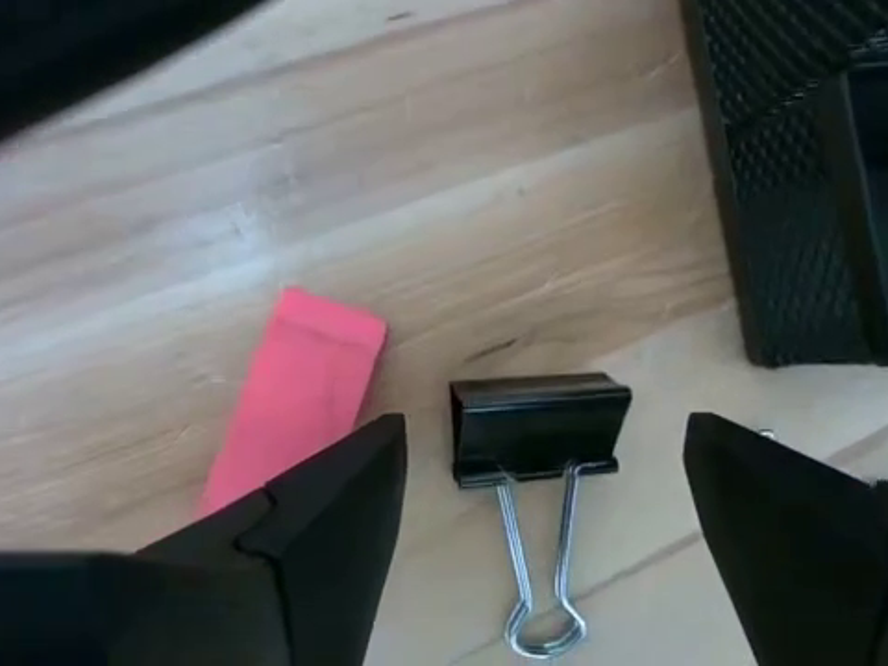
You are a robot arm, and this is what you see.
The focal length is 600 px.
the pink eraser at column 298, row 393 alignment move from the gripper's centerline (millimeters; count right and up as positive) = -47, 8
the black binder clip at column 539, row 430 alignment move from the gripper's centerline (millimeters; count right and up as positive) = -2, 1
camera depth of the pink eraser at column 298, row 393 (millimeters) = 111
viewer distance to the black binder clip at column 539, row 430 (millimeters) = 112
